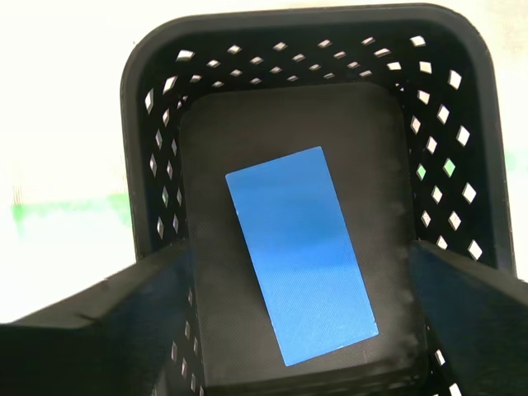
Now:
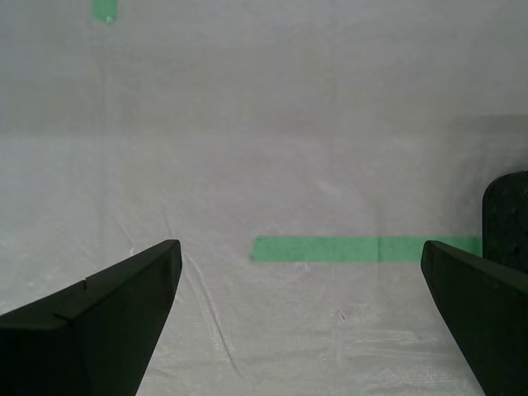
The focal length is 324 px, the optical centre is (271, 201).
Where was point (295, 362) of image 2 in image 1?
out of view
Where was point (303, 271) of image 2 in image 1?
out of view
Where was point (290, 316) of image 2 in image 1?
out of view
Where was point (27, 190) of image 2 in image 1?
out of view
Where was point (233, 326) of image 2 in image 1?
out of view
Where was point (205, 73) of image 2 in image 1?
out of view
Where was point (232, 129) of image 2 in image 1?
out of view
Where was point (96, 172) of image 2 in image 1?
out of view
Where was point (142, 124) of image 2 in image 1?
out of view
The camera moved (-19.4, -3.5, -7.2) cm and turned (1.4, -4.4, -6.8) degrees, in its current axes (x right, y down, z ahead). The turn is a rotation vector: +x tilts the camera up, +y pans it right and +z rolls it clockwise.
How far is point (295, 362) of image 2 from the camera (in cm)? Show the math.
Match in image 1: out of view, so can't triangulate
Depth ≈ 24.0 cm
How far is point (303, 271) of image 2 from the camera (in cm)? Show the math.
Match in image 1: out of view, so can't triangulate
Depth ≈ 24.1 cm
